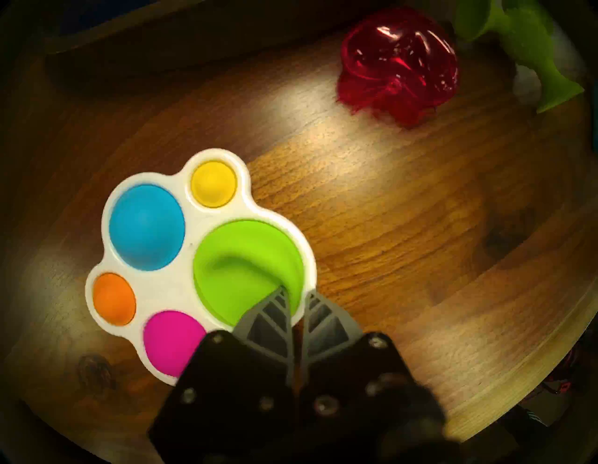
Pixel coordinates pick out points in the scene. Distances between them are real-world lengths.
The vector from the point at [235, 106] to the point at [108, 413] has a length of 253 mm.
The vector from the point at [400, 361] to the point at [232, 228] has a length of 94 mm.
The vector from the point at [89, 338] to the point at [324, 244] has a length of 182 mm.
Relative to the camera, the point at [232, 228] sits at a depth of 118 mm.
